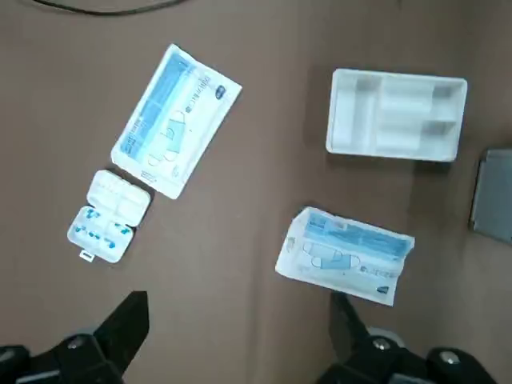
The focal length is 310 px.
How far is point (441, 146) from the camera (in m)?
0.576
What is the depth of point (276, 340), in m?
0.634
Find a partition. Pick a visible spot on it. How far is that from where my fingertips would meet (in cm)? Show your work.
Where the fingertips would meet: pixel (240, 297), depth: about 15.6 cm
Partition: pixel (395, 114), depth: about 57.5 cm
Forward = object depth - fingertip depth = 57.5 - 15.6 = 41.9 cm
Right of the fingertips: about 26.5 cm
Down from the fingertips: about -20.3 cm
Distance = sqrt(forward^2 + right^2 + down^2) = sqrt(41.9^2 + 26.5^2 + (-20.3)^2) = 53.6 cm
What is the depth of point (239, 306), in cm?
62.4
